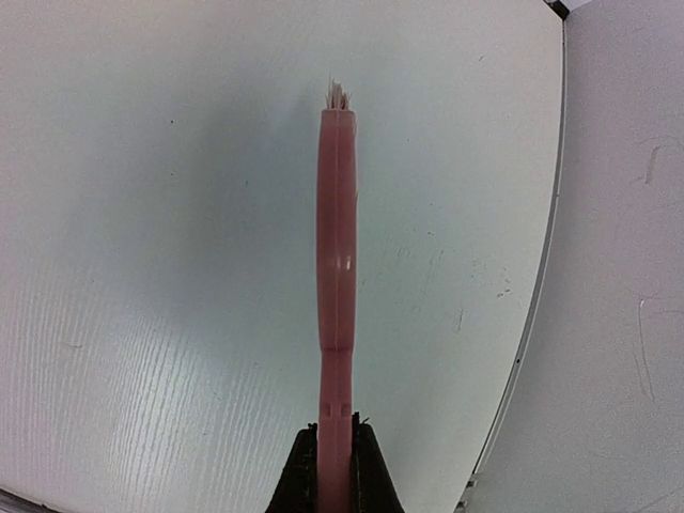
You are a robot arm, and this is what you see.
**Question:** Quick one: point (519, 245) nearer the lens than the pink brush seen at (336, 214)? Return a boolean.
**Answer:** False

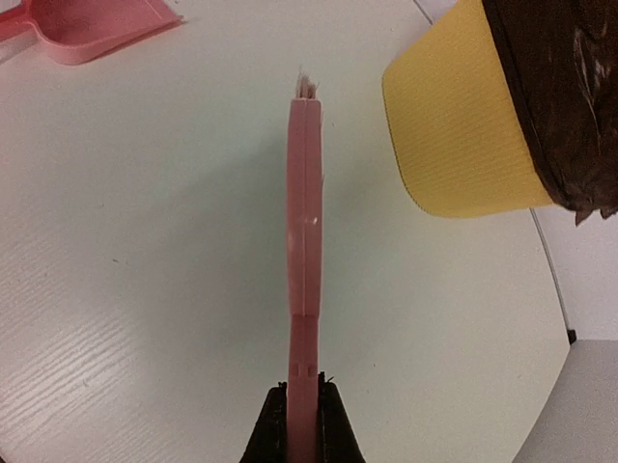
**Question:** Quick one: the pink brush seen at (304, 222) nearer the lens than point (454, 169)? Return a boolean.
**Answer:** True

